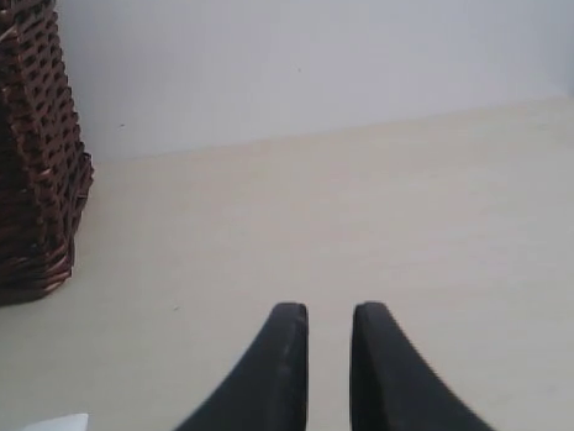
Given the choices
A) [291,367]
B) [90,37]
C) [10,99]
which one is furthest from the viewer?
[90,37]

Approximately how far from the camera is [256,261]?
1.679 feet

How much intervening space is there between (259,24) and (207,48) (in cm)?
6.3

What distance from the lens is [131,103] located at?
0.692 m

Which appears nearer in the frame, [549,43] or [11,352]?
[11,352]

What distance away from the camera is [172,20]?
0.642 m

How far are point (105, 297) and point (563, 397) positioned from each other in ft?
1.102

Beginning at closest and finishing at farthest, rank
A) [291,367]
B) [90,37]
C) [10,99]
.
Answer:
[291,367] → [10,99] → [90,37]

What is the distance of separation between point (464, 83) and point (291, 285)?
0.378 meters

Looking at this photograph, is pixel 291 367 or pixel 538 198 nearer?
pixel 291 367

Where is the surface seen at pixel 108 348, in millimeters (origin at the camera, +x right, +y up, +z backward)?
(-124, -92, -443)

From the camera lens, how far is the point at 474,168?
24.03 inches

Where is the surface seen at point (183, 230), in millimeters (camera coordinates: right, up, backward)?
(-95, -13, -571)

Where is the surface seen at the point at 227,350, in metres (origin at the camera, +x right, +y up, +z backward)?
(-0.040, -0.091, -0.425)

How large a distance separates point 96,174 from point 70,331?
10.68 inches

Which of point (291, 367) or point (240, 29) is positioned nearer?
point (291, 367)

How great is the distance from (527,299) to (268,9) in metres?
0.401

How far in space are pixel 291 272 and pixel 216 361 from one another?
10.3 cm

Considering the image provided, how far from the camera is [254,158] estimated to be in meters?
0.690

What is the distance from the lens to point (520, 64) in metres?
0.703

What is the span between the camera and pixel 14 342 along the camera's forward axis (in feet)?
1.511

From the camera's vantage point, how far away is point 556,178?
575mm

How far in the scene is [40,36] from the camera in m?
0.503
